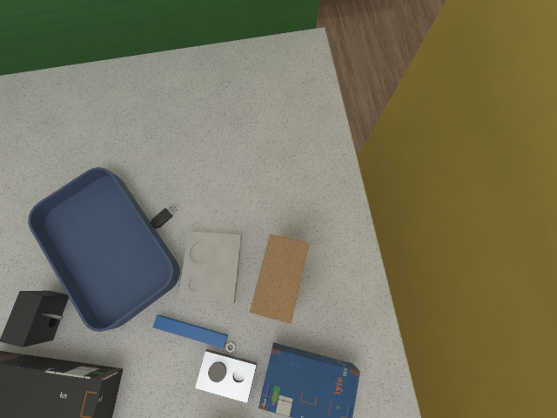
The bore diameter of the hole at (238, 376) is 1.8cm.
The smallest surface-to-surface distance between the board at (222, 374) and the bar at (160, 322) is 0.9cm.
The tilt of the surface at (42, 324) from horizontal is 90°.
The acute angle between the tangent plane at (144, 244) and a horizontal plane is 0°.
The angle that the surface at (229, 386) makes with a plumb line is 90°.
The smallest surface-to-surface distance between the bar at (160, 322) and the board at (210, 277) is 3.1cm.
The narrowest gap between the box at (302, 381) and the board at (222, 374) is 1.6cm.
